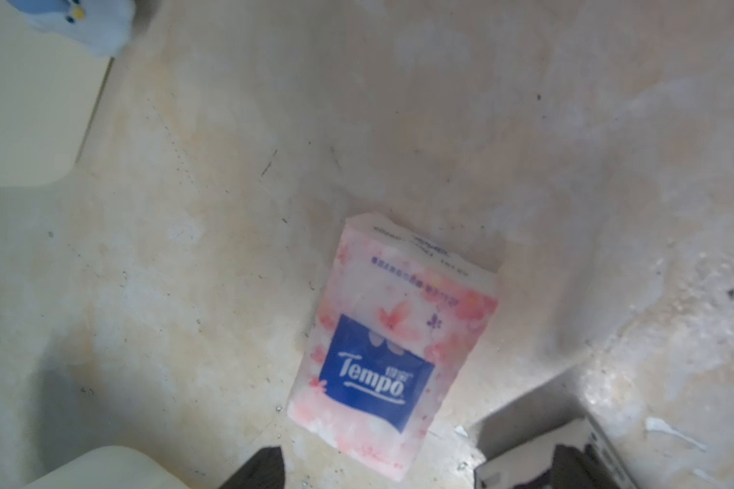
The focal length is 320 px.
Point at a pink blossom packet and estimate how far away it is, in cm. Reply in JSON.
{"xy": [408, 305], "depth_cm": 10.3}
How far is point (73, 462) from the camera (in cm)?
17.0
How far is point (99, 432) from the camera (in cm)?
20.1
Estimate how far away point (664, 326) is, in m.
0.11
